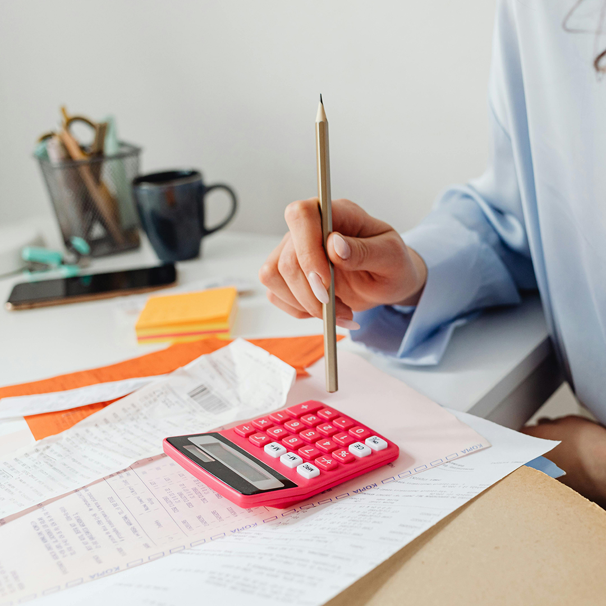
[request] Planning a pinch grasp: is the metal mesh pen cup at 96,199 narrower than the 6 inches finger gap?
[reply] yes
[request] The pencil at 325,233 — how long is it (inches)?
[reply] 6.4
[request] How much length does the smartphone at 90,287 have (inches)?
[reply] 5.8
